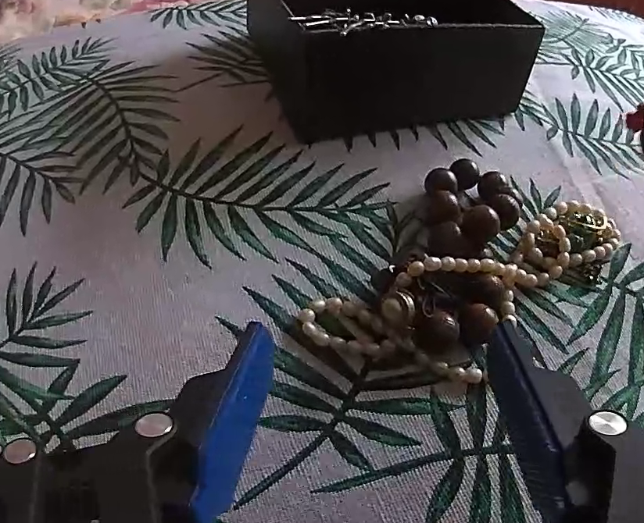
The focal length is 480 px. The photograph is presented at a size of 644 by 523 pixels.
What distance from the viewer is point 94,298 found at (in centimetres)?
15.9

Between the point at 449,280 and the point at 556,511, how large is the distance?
0.096 m

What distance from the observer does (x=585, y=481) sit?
6.3 centimetres

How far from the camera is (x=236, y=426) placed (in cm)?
9.1

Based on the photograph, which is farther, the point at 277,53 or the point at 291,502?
the point at 277,53

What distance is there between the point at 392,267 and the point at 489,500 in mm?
88

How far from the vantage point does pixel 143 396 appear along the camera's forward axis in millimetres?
138

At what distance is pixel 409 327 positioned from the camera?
0.145 m

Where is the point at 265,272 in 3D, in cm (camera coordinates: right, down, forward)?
(-2.0, 0.4, 17.0)

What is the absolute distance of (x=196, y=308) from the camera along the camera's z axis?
0.159 metres

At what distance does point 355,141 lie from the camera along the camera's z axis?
0.717ft

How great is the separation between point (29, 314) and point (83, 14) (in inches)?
42.84

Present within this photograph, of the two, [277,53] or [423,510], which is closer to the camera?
[423,510]

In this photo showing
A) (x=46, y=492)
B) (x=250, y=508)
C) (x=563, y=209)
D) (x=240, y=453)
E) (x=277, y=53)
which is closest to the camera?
(x=46, y=492)

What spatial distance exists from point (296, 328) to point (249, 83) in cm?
15.2

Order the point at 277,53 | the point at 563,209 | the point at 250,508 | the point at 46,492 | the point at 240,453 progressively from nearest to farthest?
1. the point at 46,492
2. the point at 240,453
3. the point at 250,508
4. the point at 563,209
5. the point at 277,53

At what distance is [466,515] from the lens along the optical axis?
118 millimetres

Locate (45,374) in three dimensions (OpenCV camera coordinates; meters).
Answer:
(-0.093, 0.039, 0.139)

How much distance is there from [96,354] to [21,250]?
6.3 cm

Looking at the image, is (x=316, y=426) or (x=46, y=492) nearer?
(x=46, y=492)

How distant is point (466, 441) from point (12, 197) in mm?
208

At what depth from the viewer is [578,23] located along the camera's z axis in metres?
0.352

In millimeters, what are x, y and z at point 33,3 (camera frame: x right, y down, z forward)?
(-754, -612, 923)
